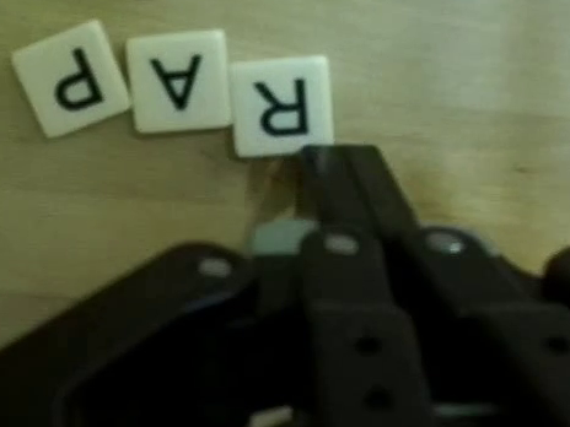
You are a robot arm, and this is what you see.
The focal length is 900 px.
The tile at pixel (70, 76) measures 2 cm across.
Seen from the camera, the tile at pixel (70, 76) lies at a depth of 17 cm.
